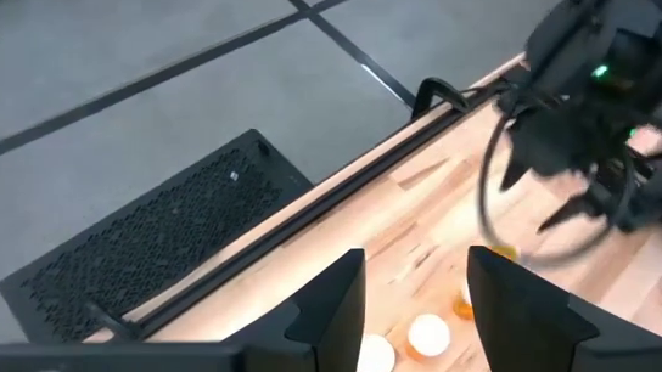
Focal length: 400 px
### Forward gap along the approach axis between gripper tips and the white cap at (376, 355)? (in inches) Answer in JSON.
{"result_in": 9.8}

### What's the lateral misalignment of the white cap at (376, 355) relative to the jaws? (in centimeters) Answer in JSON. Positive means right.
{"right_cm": -1.3}

